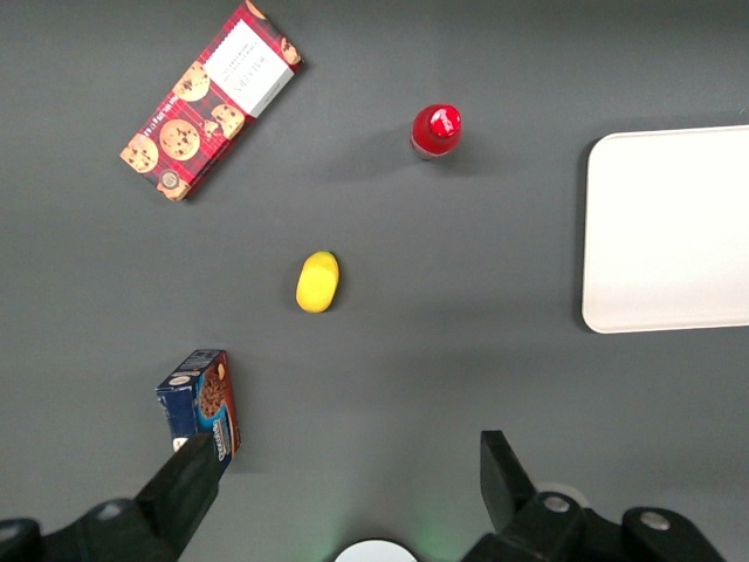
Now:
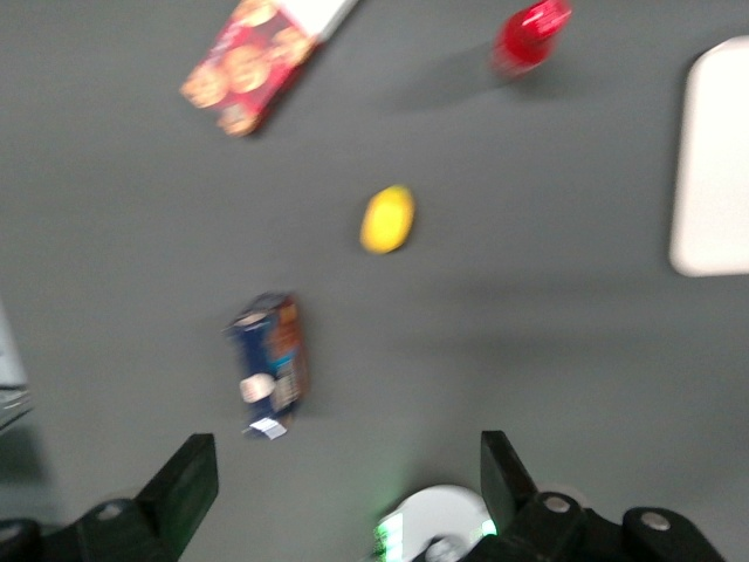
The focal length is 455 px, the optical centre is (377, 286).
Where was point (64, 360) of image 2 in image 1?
out of view
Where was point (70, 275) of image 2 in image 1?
out of view
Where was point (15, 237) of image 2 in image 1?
out of view
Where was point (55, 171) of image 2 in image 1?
out of view
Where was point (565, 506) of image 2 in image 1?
on the gripper
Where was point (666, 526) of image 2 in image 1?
on the gripper
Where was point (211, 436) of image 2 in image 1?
on the gripper
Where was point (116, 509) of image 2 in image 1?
on the gripper
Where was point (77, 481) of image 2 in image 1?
out of view
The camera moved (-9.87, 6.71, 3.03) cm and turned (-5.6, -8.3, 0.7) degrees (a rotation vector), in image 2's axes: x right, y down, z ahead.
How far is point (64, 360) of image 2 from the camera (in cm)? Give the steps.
Same point in image 1: out of view, so can't triangulate
Estimated depth ~ 69.5 cm
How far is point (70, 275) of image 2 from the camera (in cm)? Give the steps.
Same point in image 1: out of view, so can't triangulate
Estimated depth ~ 64.6 cm
